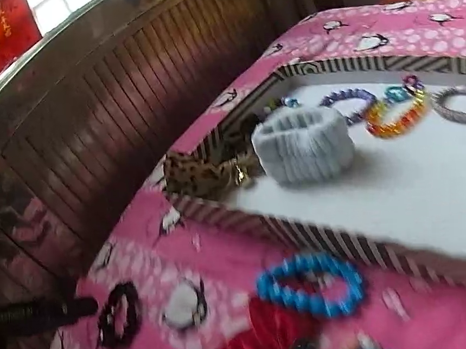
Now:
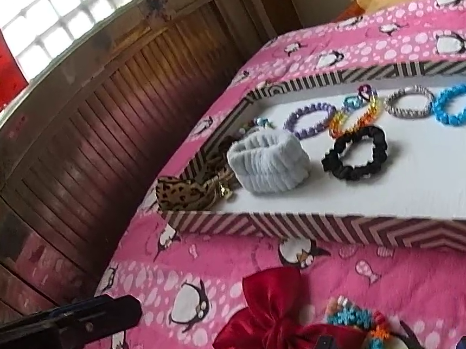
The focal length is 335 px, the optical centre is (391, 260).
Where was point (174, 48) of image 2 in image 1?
[205, 12]
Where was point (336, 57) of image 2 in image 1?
[379, 40]
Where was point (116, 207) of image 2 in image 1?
[124, 175]
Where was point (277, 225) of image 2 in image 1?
[295, 233]
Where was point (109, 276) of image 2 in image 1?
[106, 253]
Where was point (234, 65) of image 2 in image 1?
[267, 37]
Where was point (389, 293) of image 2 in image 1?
[421, 338]
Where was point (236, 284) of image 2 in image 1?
[240, 292]
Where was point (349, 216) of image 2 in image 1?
[384, 241]
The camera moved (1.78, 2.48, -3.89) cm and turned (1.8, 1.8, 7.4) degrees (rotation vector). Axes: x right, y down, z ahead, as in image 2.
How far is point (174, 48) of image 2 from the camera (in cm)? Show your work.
Same point in image 1: (205, 12)
Lens distortion: too large to triangulate
Depth ≈ 47.6 cm
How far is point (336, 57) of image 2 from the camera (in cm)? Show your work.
Same point in image 1: (379, 40)
Lens distortion: too large to triangulate
Depth ≈ 45.0 cm
